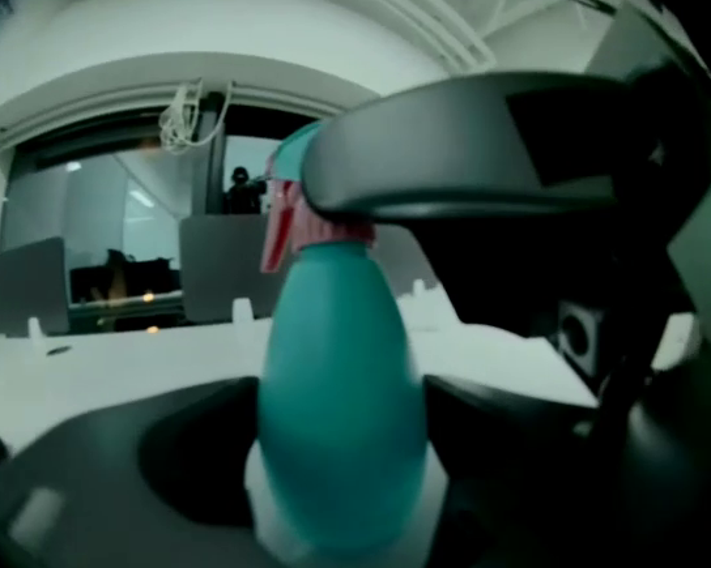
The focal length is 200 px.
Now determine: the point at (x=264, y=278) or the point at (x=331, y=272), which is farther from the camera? the point at (x=264, y=278)
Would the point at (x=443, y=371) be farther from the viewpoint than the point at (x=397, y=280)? no
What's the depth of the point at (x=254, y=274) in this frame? 41.2 cm
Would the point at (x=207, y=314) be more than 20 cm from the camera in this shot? yes
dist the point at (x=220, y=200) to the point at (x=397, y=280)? 81.9 cm
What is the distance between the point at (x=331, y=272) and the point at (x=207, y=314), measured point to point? 43.6 cm
